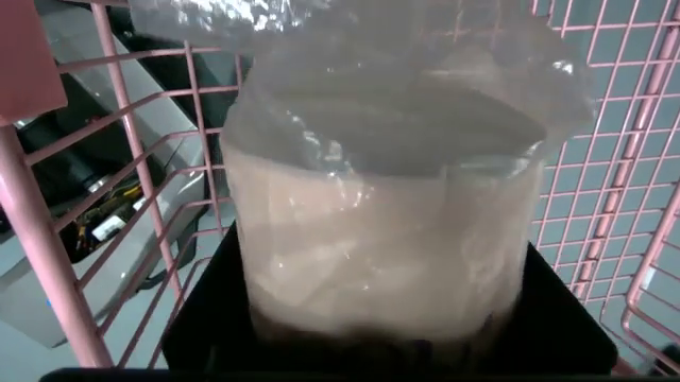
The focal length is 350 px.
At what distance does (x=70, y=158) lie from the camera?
23.74 inches

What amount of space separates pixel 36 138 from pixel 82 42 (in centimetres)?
18.8

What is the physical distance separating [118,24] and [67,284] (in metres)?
0.578

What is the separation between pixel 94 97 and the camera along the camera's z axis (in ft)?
1.806

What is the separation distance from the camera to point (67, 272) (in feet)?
0.341

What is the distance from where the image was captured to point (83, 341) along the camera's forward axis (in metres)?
0.114

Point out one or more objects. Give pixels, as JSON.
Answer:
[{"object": "wrapped tissue pack", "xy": [383, 212]}]

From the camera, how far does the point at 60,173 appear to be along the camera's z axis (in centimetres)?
59.9

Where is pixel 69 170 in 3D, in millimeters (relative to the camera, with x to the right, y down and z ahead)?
(-464, -39, 605)

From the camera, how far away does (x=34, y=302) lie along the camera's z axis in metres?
0.682

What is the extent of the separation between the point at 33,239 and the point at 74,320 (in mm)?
32

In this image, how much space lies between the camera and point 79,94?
21.59 inches

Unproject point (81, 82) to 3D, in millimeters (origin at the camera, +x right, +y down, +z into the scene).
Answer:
(-397, -172, 540)

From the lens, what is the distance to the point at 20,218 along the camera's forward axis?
0.297 feet
